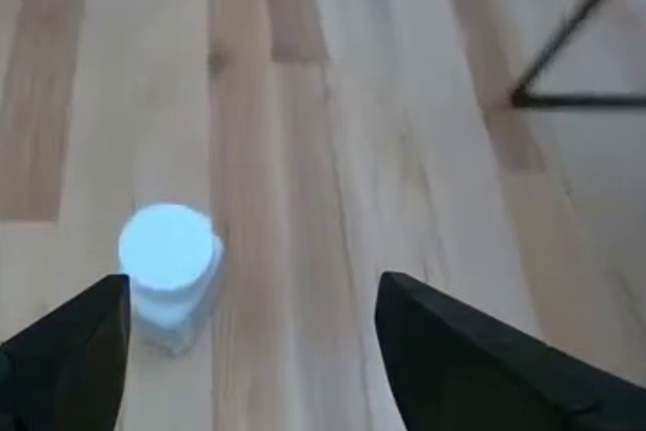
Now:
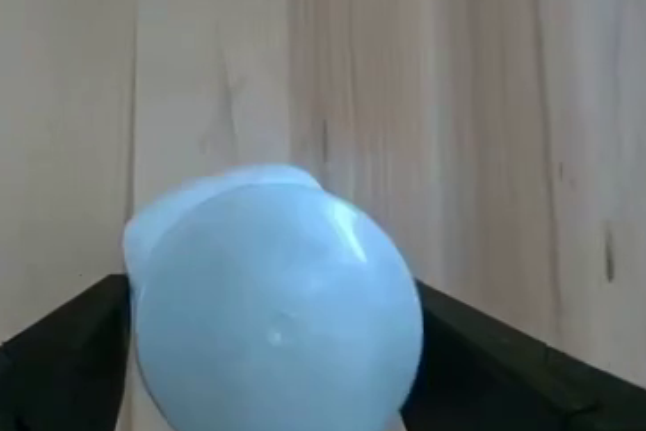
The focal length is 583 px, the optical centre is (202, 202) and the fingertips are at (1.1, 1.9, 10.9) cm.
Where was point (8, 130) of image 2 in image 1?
[72, 229]
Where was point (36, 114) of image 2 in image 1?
[86, 221]
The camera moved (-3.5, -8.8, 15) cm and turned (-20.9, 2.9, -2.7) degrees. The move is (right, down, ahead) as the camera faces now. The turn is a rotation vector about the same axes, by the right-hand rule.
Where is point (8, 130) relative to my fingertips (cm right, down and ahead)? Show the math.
In image 1: (72, 229)
Lens distortion: small
Without the rotation = (72, 229) rotated by (20.9, -2.9, 2.7) degrees = (36, 1)
Parallax in y = 1 - 130 = -129 px
Pixels from centre = 1 - 202 = -201 px
Depth = (focal length · move down - pixels from centre · move ahead) / parallax = (583 · (-8.8) - (-201) · 15) / (-129) = (-5130.4 - (-3015)) / (-129) = -2115.4 / (-129) = 16.4 cm
Right of the camera = (x - centre x) · depth / focal length = (8 - 202) · 16.4 / 583 = -5.5 cm
Down from the camera = (y - centre y) · depth / focal length = (130 - 202) · 16.4 / 583 = -2.0 cm
From the fingertips = (right, down, depth) - fingertips = (-5.5, -2.0, 16.4) - (1.1, 1.9, 10.9) = (-6.6, -3.9, 5.5) cm
Between the fingers? no
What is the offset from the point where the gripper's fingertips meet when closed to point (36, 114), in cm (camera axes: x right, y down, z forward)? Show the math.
In image 1: (86, 221)
Lens distortion: small
Without the rotation = (86, 221) rotated by (20.9, -2.9, 2.7) degrees = (51, -7)
Parallax in y = -7 - 114 = -121 px
Pixels from centre = -7 - 202 = -209 px
Depth = (focal length · move down - pixels from centre · move ahead) / parallax = (583 · (-8.8) - (-209) · 15) / (-121) = (-5130.4 - (-3135)) / (-121) = -1995.4 / (-121) = 16.5 cm
Right of the camera = (x - centre x) · depth / focal length = (36 - 202) · 16.5 / 583 = -4.7 cm
Down from the camera = (y - centre y) · depth / focal length = (114 - 202) · 16.5 / 583 = -2.5 cm
From the fingertips = (right, down, depth) - fingertips = (-4.7, -2.5, 16.5) - (1.1, 1.9, 10.9) = (-5.8, -4.4, 5.6) cm
Between the fingers? no
